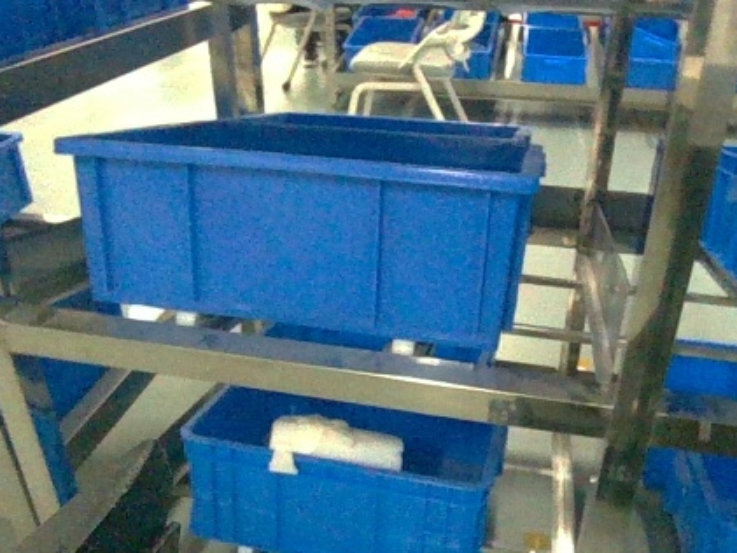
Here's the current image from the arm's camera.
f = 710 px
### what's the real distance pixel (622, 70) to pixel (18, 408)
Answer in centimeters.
99.4 centimeters.

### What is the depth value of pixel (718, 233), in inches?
41.7 inches.

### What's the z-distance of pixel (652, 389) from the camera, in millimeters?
577 millimeters.

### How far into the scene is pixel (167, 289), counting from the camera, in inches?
29.1 inches.

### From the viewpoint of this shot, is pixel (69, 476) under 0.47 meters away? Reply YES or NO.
NO.

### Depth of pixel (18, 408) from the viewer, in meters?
0.799 meters.

